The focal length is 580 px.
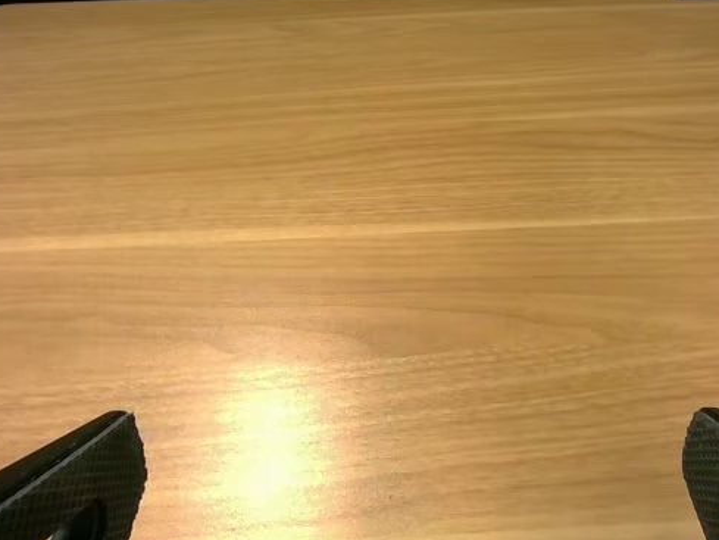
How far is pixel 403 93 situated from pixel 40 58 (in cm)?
31.3

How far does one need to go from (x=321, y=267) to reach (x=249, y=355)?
60 mm

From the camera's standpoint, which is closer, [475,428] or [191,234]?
[475,428]

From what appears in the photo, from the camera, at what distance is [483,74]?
424mm

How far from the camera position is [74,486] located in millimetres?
72

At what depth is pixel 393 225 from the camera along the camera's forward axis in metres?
0.313

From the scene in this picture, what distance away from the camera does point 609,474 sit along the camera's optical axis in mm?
207

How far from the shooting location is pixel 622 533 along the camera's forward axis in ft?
0.632

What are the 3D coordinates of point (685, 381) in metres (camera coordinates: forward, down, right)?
(0.230, 0.047, 0.136)

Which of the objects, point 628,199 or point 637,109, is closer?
point 628,199

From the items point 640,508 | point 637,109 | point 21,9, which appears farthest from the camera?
point 21,9

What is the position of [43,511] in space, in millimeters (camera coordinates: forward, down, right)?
(68, 27, -35)

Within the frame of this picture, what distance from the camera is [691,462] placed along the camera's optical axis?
0.254 ft

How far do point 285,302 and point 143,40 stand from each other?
1.131ft

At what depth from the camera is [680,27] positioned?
0.460 metres

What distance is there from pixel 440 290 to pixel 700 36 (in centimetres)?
36.1

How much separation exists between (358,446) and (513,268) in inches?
4.66

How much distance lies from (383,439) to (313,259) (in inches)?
4.20

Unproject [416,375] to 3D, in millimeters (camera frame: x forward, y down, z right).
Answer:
(245, 45, 25)

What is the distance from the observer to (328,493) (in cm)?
21.4

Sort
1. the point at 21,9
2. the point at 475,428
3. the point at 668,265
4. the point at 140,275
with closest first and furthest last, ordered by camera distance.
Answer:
the point at 475,428 → the point at 668,265 → the point at 140,275 → the point at 21,9

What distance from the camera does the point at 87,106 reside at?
42.9 cm

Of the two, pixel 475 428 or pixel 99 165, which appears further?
pixel 99 165
